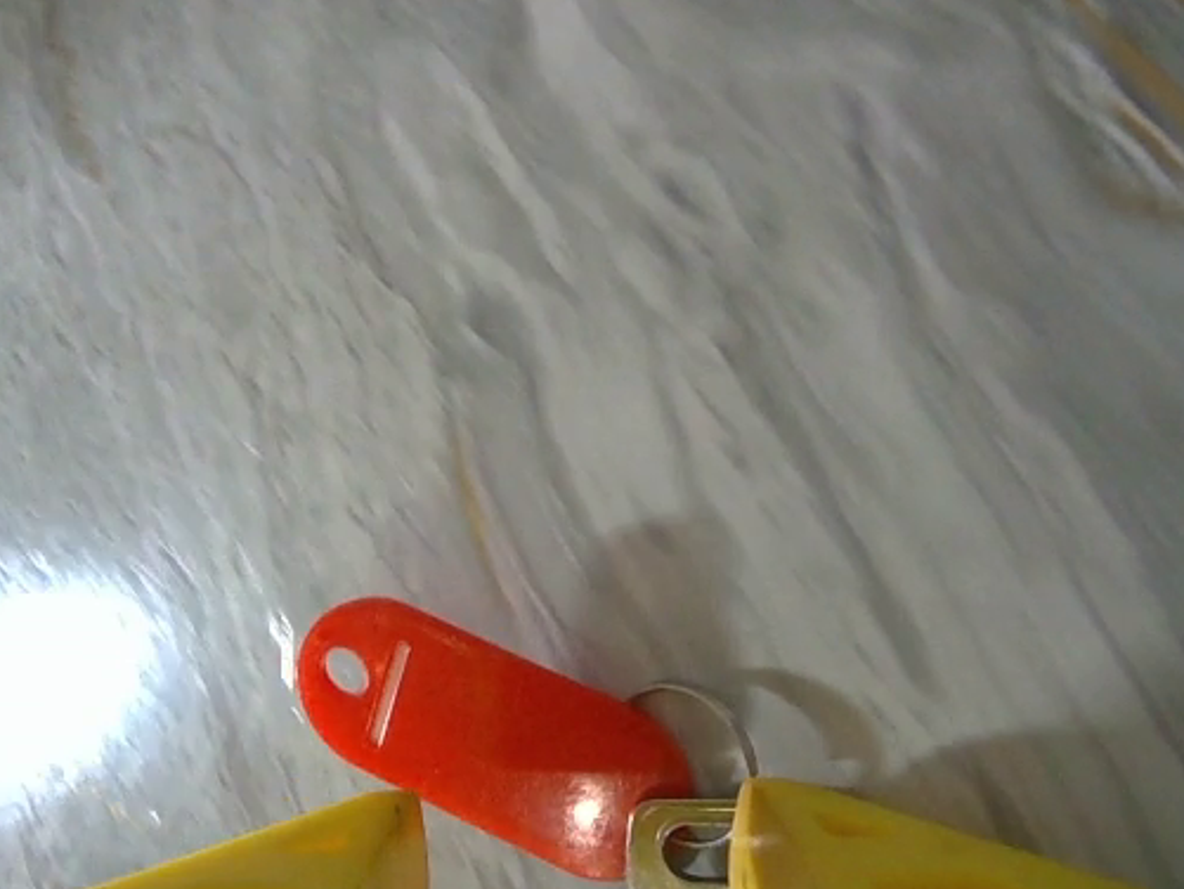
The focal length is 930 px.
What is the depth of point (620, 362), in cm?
9.9
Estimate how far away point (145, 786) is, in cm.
15.0
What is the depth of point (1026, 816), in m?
0.08
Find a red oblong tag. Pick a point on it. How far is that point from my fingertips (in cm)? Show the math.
Where the fingertips would meet: pixel (587, 830), depth ≈ 9.3 cm
Red oblong tag: pixel (504, 741), depth ≈ 10.1 cm
Forward = object depth - fingertip depth = 10.1 - 9.3 = 0.8 cm
Right of the fingertips ≈ -0.9 cm
Down from the fingertips ≈ -0.7 cm
Distance = sqrt(forward^2 + right^2 + down^2) = sqrt(0.8^2 + (-0.9)^2 + (-0.7)^2) = 1.4 cm
